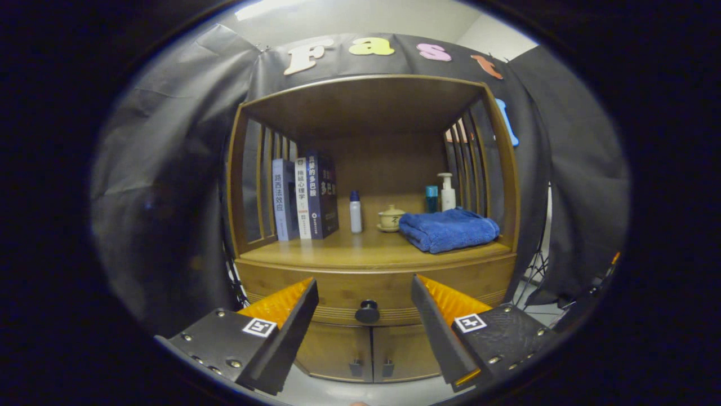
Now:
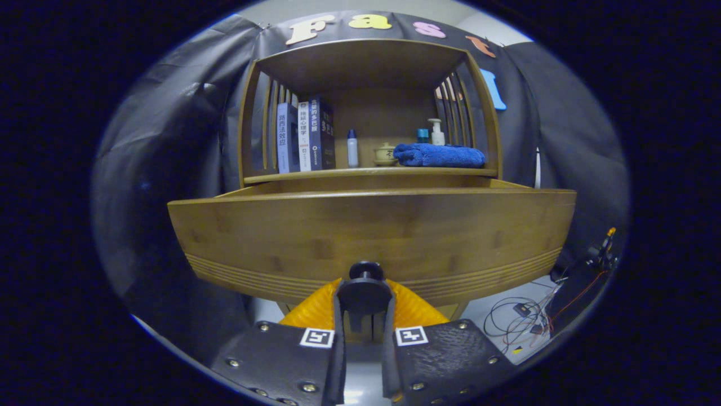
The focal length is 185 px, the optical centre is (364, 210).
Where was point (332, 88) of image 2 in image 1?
[333, 136]
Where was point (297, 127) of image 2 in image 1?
[294, 188]
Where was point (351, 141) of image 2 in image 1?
[354, 204]
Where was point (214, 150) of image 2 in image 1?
[214, 200]
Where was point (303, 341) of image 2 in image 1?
on the gripper
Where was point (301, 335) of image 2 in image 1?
on the gripper
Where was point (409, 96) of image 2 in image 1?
[417, 142]
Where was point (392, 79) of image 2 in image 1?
[398, 125]
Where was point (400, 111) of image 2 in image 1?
[407, 162]
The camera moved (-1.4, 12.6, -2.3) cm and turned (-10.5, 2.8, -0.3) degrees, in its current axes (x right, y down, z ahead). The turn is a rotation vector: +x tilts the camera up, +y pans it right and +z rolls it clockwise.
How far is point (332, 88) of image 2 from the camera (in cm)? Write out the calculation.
Match in image 1: (333, 136)
Lens distortion: too large to triangulate
Estimated depth ≈ 53.4 cm
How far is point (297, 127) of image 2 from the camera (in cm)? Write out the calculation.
Match in image 1: (294, 188)
Lens distortion: too large to triangulate
Estimated depth ≈ 48.8 cm
